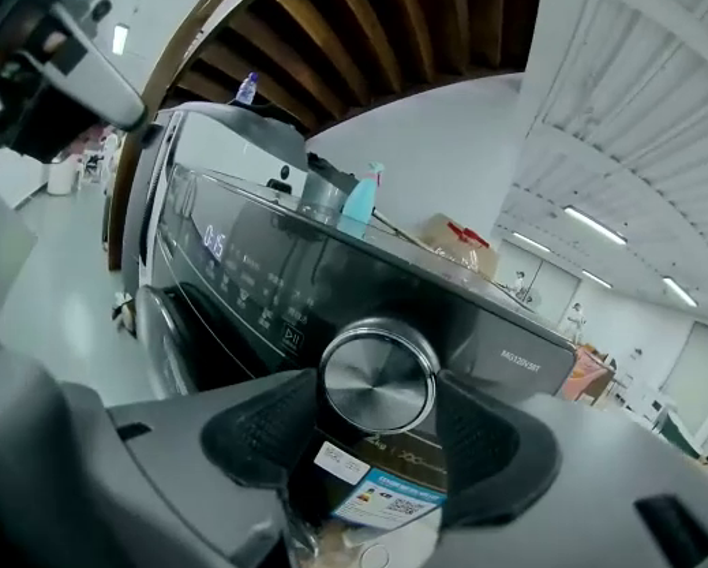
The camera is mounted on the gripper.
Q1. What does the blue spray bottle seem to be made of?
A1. Plastic

Q2. how far is the round dial at (381, 378) from the spot at pixel (549, 206) in real life
Reply in plain English.
A2. The spot at pixel (549, 206) and the round dial at (381, 378) sit about 4.633 m from each other.

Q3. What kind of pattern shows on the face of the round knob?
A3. Its face has a shiny brushed finish with light and dark streaks fanning out from the centre.

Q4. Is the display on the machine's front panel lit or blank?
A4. The display is lit, with glowing digits showing on it.

